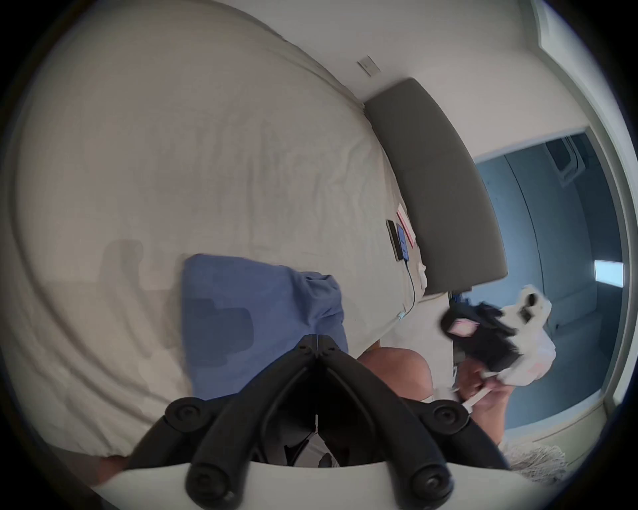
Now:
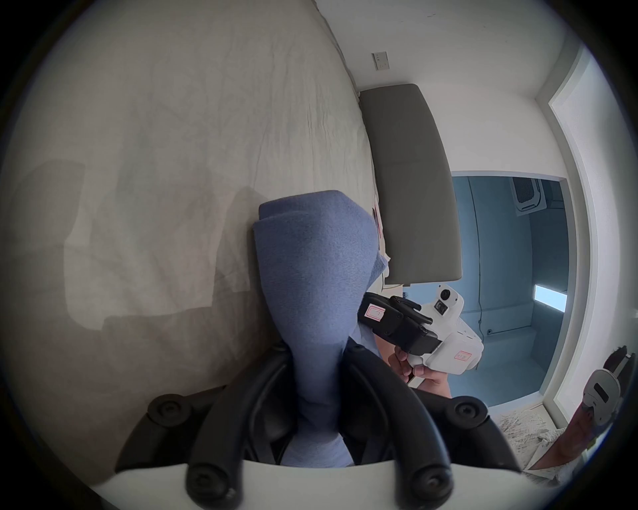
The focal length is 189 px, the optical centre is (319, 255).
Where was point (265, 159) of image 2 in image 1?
[192, 229]
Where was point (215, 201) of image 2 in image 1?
[160, 263]
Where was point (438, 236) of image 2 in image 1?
[474, 232]
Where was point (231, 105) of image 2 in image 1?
[164, 208]
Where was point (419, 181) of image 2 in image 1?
[442, 178]
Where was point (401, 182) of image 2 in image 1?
[424, 184]
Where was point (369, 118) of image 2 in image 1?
[379, 127]
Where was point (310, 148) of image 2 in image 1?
[247, 200]
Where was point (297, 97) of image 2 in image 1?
[229, 164]
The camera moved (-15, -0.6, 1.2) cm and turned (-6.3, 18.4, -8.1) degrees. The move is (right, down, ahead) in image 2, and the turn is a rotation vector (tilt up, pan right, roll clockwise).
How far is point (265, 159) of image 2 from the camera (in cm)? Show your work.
Same point in image 1: (192, 229)
Lens distortion: too large to triangulate
Estimated depth ≈ 11.0 cm
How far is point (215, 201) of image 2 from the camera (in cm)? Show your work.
Same point in image 1: (160, 263)
Lens distortion: too large to triangulate
Estimated depth ≈ 7.5 cm
